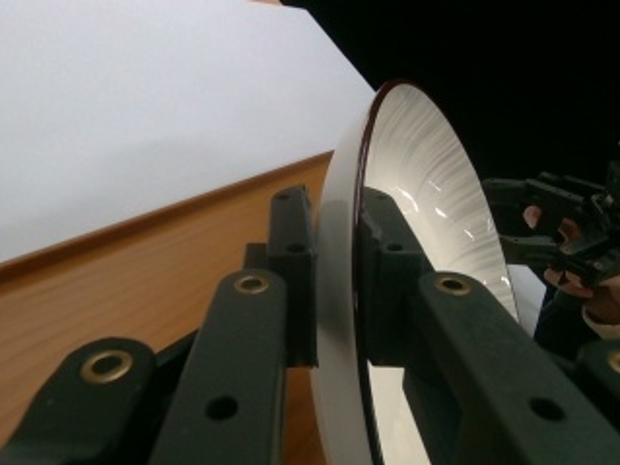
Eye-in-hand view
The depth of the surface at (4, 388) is 16 cm.
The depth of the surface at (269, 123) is 38 cm.
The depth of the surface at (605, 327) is 38 cm.
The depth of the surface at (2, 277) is 17 cm.
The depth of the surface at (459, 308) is 7 cm.
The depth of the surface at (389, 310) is 9 cm.
